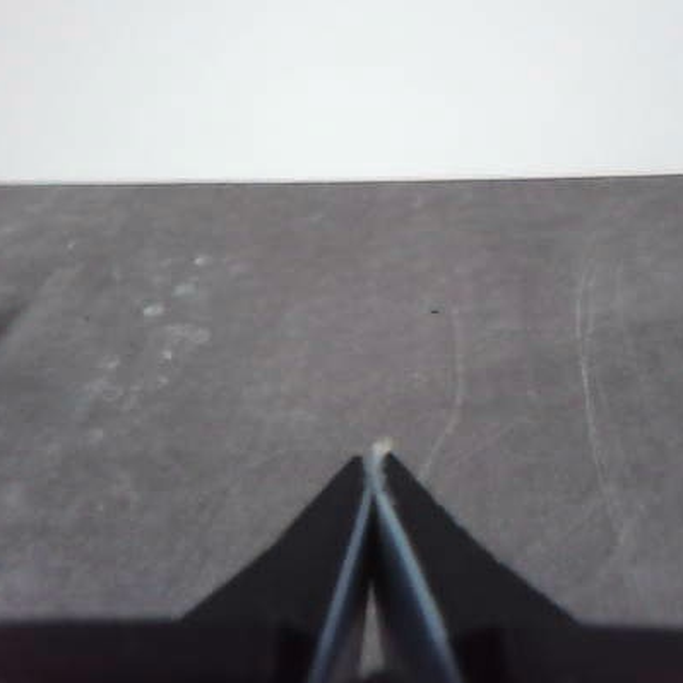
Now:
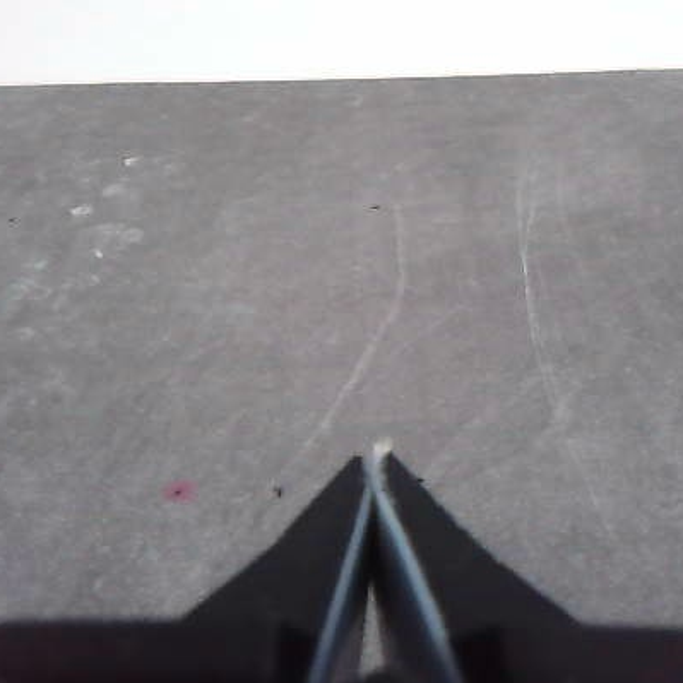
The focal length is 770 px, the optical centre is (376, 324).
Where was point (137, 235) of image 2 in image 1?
[205, 336]
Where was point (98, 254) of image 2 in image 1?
[167, 355]
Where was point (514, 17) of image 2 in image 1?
[571, 124]
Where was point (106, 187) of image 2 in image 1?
[177, 286]
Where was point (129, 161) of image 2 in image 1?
[198, 261]
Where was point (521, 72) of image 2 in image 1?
[578, 175]
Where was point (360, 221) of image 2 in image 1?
[419, 326]
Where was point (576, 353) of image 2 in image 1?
[638, 474]
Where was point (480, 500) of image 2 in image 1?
hidden
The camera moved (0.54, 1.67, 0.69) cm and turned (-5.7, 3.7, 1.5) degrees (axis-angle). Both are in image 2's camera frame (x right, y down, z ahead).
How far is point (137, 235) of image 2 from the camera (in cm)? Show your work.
In image 1: (205, 336)
Lens distortion: small
Without the rotation = (205, 336) rotated by (5.7, -3.7, -1.5) degrees = (151, 264)
Shift in y = 264 − 235 = 29 px
Pixels from centre = 264 − 324 = -60 px
Depth = (focal length × move down − pixels from centre × move ahead) ÷ shift = (770 × 1.67 − (-60) × 0.69) ÷ 29 = (1285.9 − (-41.4)) ÷ 29 = 1327.3 ÷ 29 = 45.8 cm
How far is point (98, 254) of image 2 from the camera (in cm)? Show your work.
In image 1: (167, 355)
Lens distortion: small
Without the rotation = (167, 355) rotated by (5.7, -3.7, -1.5) degrees = (112, 284)
Shift in y = 284 − 254 = 30 px
Pixels from centre = 284 − 324 = -40 px
Depth = (focal length × move down − pixels from centre × move ahead) ÷ shift = (770 × 1.67 − (-40) × 0.69) ÷ 30 = (1285.9 − (-27.6)) ÷ 30 = 1313.5 ÷ 30 = 43.8 cm
